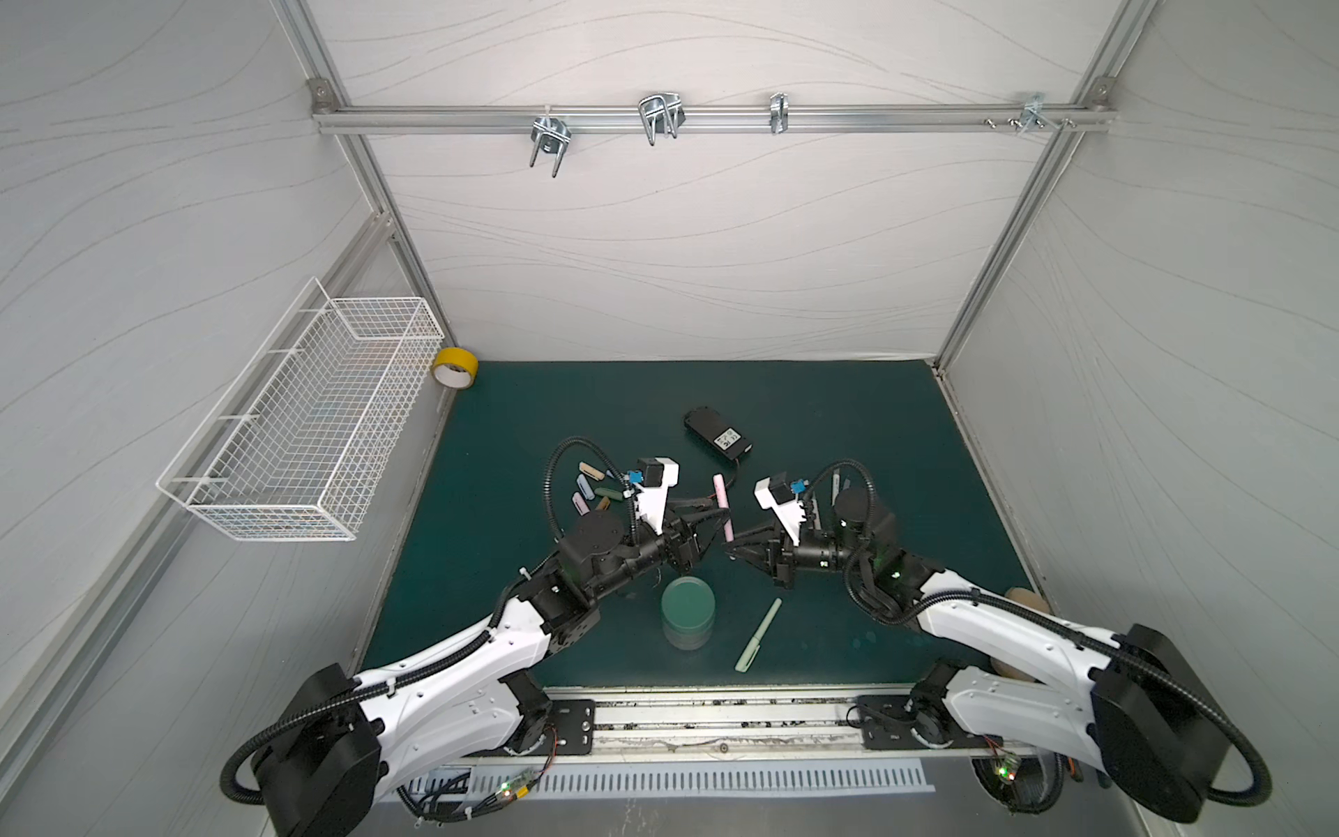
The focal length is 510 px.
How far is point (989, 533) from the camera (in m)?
0.980
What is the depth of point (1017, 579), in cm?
91.9
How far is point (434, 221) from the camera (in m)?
0.979
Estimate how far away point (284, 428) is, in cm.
68.3
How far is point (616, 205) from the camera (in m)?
0.962
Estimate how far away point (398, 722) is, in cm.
43.1
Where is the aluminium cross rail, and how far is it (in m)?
(321, 110), 0.780 m
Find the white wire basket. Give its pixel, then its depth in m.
(301, 443), 0.696 m
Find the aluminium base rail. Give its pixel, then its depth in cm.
(629, 722), 76.4 cm
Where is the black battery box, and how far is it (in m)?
(714, 428), 1.098 m
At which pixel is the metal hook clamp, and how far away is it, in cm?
(662, 114), 78.7 cm
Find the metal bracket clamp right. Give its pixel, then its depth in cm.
(1033, 111), 78.3 cm
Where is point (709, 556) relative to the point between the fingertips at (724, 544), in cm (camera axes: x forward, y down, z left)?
-7.1, -0.3, 2.5
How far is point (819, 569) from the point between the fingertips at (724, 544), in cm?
13.6
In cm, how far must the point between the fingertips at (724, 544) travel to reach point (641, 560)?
14.9
